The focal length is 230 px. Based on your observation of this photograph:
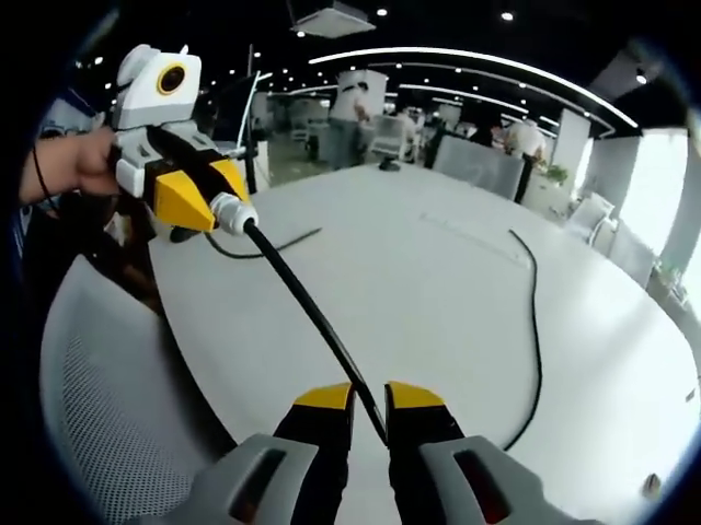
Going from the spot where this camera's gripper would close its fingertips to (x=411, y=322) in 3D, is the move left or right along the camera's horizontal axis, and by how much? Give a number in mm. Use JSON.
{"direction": "right", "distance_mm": 63}

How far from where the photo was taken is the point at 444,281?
1.233 feet

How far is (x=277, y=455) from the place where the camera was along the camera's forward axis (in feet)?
0.155

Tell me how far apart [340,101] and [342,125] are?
41.8 centimetres

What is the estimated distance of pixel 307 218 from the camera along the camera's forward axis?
1.697 ft

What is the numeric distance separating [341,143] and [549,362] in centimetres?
366.5

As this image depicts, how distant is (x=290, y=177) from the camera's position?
3083mm

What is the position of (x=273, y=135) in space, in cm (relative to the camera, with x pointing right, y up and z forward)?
(-197.0, 306.3, 425.0)

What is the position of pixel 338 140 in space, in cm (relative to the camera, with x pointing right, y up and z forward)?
(-34.7, 203.0, 315.4)

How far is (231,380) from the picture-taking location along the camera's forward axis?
8.21 inches

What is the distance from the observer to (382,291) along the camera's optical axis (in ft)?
1.138

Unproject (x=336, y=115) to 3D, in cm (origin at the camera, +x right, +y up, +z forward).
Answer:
(-37.6, 238.8, 293.2)

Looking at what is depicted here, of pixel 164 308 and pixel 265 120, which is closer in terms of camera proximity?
pixel 164 308

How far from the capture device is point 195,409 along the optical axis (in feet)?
0.579

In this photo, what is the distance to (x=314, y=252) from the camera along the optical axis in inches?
16.25

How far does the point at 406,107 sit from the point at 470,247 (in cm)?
346.5

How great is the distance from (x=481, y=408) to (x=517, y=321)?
0.583ft

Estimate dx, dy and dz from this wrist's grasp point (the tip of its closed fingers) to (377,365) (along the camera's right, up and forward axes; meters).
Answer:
(0.014, -0.045, 0.122)

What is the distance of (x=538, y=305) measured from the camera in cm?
34.2

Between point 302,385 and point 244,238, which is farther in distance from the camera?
point 244,238

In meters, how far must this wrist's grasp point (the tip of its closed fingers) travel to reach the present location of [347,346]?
0.144

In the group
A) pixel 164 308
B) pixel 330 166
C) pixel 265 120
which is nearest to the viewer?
pixel 164 308

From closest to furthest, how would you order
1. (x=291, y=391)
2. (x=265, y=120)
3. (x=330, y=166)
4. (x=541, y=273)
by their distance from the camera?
1. (x=291, y=391)
2. (x=541, y=273)
3. (x=330, y=166)
4. (x=265, y=120)

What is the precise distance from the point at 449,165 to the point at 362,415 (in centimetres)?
115.9

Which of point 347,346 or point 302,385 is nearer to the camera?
point 302,385

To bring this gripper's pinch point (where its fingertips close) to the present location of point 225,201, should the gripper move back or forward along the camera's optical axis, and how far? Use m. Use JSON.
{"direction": "back", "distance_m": 0.018}

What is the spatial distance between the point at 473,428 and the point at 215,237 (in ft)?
1.825
